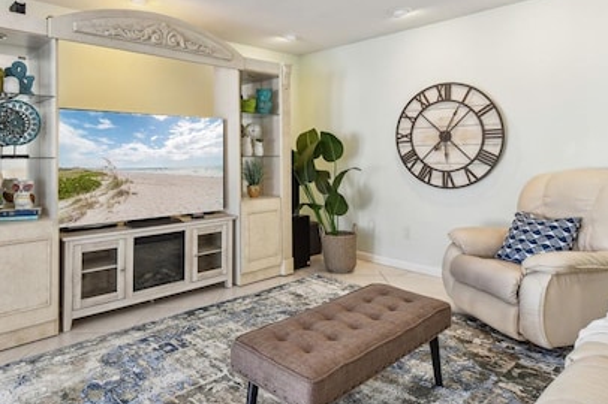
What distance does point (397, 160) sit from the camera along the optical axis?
472cm

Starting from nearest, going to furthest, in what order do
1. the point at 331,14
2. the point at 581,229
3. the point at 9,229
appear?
the point at 9,229 → the point at 581,229 → the point at 331,14

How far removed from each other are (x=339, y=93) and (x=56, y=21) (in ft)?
11.1

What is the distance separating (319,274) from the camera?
453cm

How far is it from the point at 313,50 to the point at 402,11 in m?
1.63

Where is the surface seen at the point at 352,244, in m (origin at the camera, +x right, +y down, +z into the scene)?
(0.49, 0.43, 4.58)

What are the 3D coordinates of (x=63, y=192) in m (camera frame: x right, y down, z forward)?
(-1.77, -0.07, 2.83)

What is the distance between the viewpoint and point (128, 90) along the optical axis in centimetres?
376

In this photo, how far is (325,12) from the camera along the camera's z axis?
148 inches

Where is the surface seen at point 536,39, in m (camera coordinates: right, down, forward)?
(2.01, -1.44, 3.75)

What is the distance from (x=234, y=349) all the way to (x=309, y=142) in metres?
3.14

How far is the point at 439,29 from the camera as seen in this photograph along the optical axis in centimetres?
427

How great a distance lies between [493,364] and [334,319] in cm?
120

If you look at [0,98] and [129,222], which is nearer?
[0,98]

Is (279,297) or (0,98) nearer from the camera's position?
(0,98)

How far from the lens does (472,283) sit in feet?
10.3

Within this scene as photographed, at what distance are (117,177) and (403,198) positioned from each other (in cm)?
302

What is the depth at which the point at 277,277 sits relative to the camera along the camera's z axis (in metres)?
4.36

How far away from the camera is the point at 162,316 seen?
3.21m

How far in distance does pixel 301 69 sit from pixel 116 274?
12.1 feet

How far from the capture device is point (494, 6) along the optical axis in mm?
3860

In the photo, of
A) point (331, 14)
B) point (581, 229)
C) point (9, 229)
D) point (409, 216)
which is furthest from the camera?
point (409, 216)

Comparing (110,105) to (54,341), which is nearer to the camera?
(54,341)
